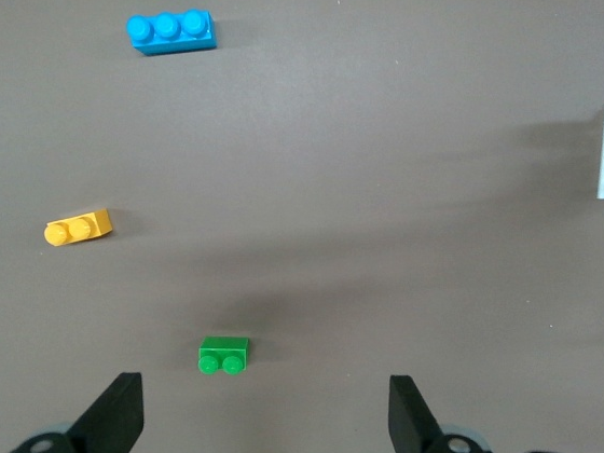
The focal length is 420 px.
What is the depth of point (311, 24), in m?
0.521
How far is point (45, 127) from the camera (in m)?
0.537
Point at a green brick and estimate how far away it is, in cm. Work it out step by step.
Pixel: (224, 353)
Edges: (198, 354), (246, 356)
Size in the image = sqrt((246 - 198)^2 + (356 - 354)^2) = 48 px
Physical size: about 6.3 cm
Depth = focal length * physical size / size in the image = 420 * 6.3 / 48 = 55.1 cm
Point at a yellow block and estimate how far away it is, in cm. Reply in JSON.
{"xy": [91, 225], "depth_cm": 52.1}
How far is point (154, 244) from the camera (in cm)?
57.0
